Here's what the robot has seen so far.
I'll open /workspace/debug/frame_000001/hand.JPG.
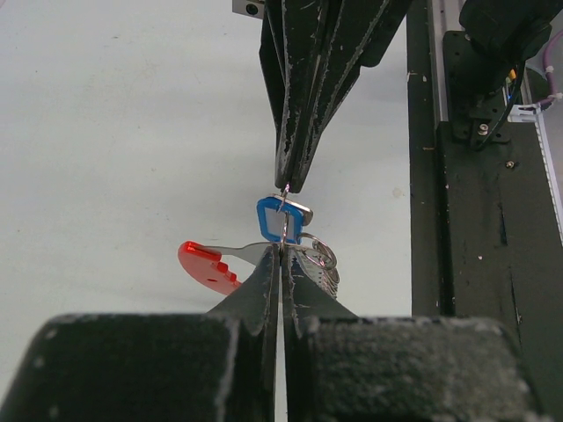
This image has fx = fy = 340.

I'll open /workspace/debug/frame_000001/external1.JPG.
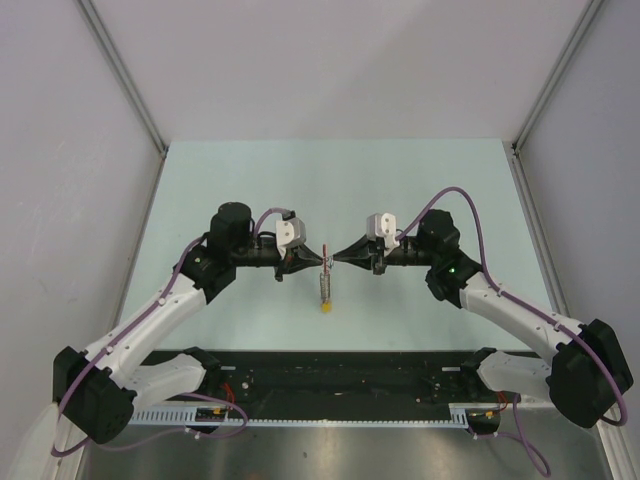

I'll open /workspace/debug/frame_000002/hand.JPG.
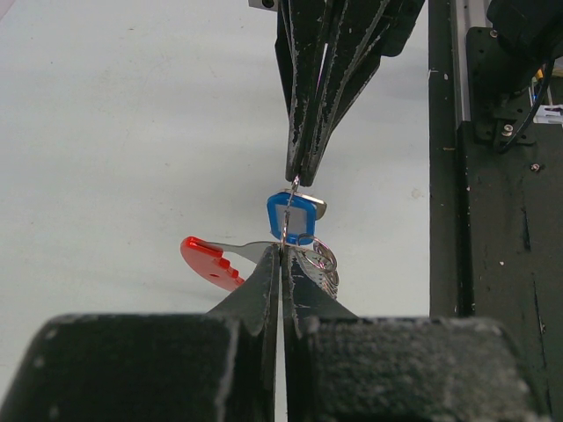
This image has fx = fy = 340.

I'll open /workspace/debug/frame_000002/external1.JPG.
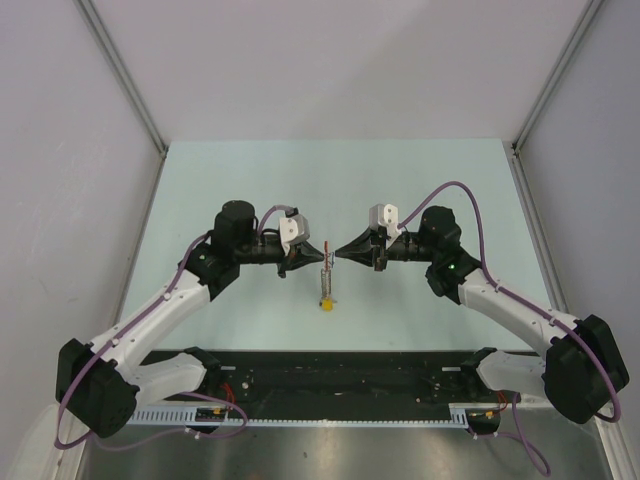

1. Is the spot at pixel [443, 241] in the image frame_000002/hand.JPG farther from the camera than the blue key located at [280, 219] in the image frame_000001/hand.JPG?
Yes
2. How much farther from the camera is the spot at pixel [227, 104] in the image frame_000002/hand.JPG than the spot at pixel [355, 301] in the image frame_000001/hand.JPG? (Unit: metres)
0.116 meters
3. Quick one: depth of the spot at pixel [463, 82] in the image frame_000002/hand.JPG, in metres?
Approx. 0.465 meters
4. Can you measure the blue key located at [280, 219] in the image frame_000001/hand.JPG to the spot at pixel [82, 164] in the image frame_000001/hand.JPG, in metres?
Approx. 0.409 meters
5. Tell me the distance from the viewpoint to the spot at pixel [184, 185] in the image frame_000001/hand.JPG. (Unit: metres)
Approx. 0.434 meters
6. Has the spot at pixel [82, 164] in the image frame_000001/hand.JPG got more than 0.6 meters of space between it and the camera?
No
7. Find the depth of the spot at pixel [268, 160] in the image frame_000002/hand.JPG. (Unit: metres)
Approx. 0.435 meters
